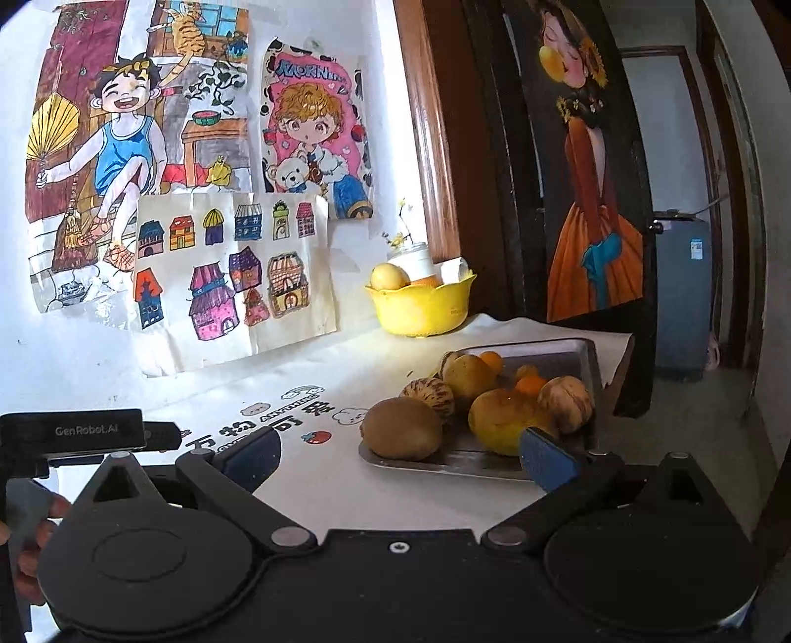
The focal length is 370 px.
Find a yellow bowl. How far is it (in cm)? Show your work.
Position in the image: (410, 311)
Edge pixels: (376, 313), (468, 302)
Size in the image = √((468 − 376)² + (313 − 302)²) = 93 px
Actual size ≈ 16.4 cm
Depth = focal length × actual size / size in the image = 370 × 16.4 / 93 = 65.2 cm
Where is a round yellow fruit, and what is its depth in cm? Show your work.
Position in the image: (501, 414)
Edge pixels: (475, 435), (540, 407)
Size in the image = √((540 − 475)² + (435 − 407)²) = 71 px
Actual size ≈ 5.3 cm
Depth = focal length × actual size / size in the image = 370 × 5.3 / 71 = 27.6 cm
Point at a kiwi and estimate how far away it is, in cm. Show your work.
Position in the image: (399, 427)
Edge pixels: (360, 424), (442, 431)
Size in the image = √((442 − 360)² + (431 − 424)²) = 82 px
Actual size ≈ 6.6 cm
Depth = focal length × actual size / size in the image = 370 × 6.6 / 82 = 29.8 cm
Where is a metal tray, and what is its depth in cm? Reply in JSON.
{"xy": [460, 456], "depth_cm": 27.7}
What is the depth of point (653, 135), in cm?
161.0
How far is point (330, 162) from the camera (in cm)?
63.8
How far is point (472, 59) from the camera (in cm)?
72.2
